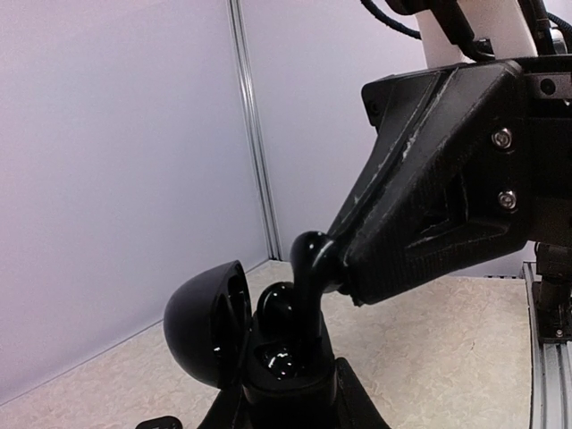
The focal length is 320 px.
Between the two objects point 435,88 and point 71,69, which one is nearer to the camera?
point 435,88

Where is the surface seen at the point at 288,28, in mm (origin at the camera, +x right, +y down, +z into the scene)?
(4, -536, 798)

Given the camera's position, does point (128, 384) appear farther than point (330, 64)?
No

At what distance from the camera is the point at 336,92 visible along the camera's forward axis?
2.548ft

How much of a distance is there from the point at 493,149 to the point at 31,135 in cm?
68.4

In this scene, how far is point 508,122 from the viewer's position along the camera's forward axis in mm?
75

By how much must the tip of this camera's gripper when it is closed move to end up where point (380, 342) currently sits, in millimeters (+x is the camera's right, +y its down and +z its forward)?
(151, 157, 379)

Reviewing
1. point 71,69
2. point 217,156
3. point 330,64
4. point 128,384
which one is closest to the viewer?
point 128,384

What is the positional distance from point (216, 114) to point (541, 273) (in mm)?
849

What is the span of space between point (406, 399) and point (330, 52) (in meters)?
0.784

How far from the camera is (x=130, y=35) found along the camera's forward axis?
1.989 feet

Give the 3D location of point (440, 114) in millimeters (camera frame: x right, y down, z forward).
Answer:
(43, -28, 79)

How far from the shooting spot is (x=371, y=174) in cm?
8.2

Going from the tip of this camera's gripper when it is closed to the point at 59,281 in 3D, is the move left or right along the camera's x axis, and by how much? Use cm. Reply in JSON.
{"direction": "left", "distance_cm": 45.3}

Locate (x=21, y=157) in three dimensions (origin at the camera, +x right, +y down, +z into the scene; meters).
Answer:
(-0.503, -0.109, 0.442)

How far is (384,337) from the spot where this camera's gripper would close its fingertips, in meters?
0.451

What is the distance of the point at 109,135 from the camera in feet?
1.957

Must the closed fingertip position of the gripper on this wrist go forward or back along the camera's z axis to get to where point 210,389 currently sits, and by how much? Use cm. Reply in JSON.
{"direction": "forward", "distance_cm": 32.4}

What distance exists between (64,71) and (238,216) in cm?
60.8

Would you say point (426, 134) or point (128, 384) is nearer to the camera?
point (426, 134)

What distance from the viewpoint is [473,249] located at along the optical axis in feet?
0.278

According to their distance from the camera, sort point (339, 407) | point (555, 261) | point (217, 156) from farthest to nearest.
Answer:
1. point (217, 156)
2. point (555, 261)
3. point (339, 407)

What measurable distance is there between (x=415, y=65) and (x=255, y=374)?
75.7 cm

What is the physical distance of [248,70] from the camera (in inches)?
35.84

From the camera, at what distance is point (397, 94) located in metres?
0.106

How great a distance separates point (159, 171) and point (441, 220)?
71.3 cm

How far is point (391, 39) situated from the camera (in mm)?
650
